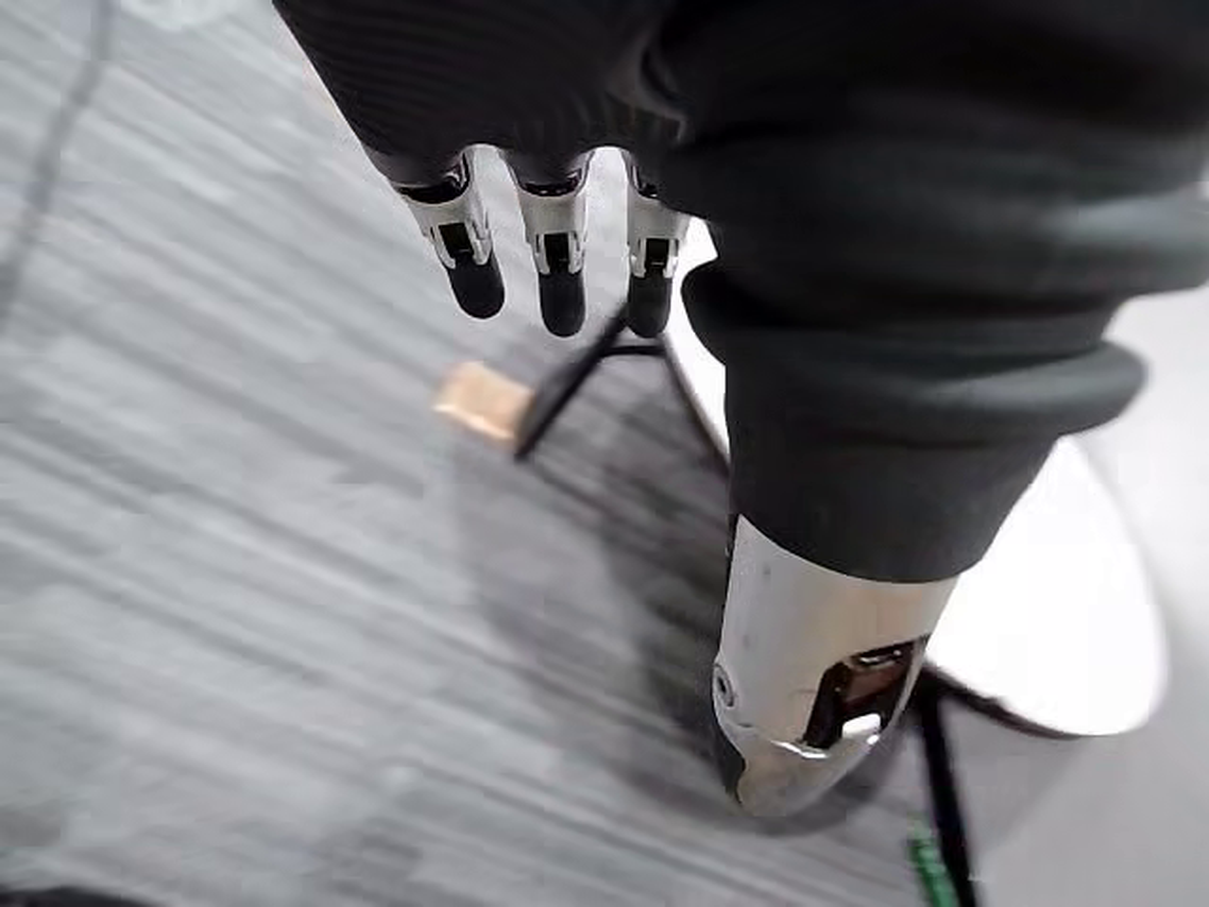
More than 10 in wide: is that true of the small wooden block? True or false?
Answer: false
Please report the distance between the lens and the small wooden block. Roughly is fine.
Answer: roughly 35 in
